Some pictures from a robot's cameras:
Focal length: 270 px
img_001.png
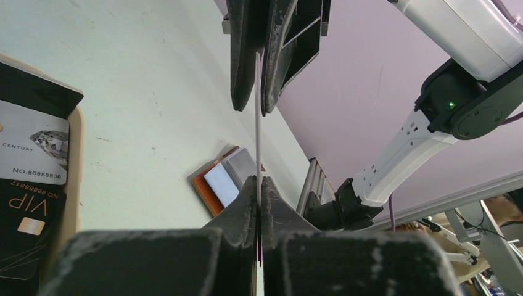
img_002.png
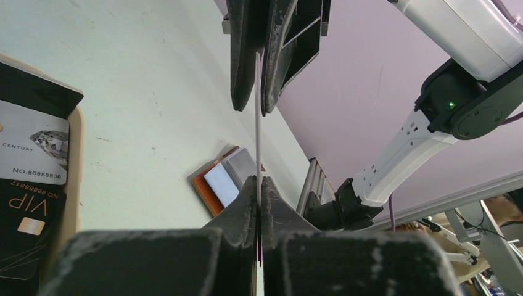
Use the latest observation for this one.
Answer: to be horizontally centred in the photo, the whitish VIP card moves right.
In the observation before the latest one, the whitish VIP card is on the left.
